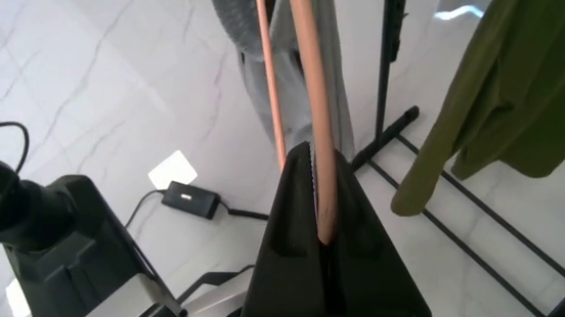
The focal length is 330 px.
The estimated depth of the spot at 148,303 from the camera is forty-one centimetres.
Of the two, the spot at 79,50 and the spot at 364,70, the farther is the spot at 79,50.
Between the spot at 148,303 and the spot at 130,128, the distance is one hundred eighteen centimetres.
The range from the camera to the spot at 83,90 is one hundred fifty-eight centimetres.
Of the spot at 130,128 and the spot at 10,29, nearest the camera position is the spot at 130,128.
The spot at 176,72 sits one hundred fifty-three centimetres from the camera.
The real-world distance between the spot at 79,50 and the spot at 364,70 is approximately one hundred forty-four centimetres.
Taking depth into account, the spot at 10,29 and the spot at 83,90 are seventy-eight centimetres apart.
